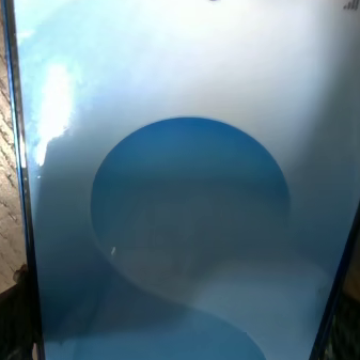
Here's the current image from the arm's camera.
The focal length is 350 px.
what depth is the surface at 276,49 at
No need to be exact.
I'd say 7cm.
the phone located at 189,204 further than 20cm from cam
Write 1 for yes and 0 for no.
0
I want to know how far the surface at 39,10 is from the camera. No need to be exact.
Close to 7cm.
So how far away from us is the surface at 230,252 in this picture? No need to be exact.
Approximately 8cm.
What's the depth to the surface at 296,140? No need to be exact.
The camera is 7cm from the surface at 296,140.
